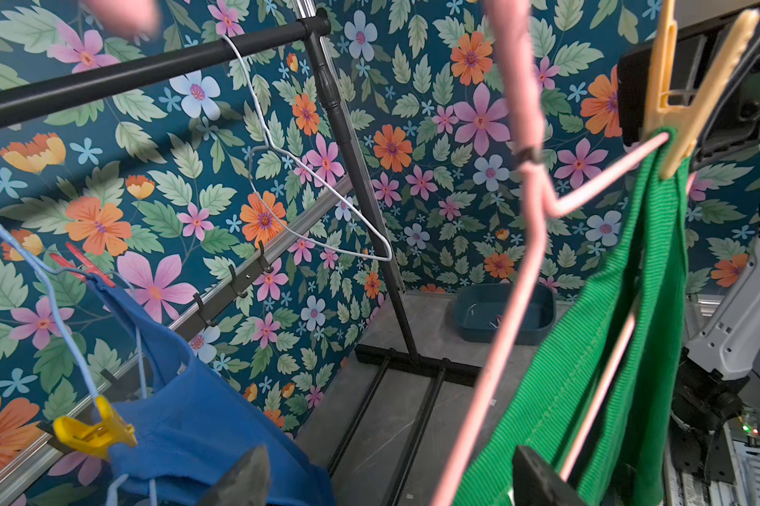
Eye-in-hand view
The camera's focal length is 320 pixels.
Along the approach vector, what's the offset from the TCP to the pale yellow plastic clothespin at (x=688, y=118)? 10.3 centimetres more.
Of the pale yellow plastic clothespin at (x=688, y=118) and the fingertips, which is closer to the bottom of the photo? The fingertips are nearer the bottom of the photo than the pale yellow plastic clothespin at (x=688, y=118).
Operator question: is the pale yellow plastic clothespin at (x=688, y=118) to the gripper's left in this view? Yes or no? No
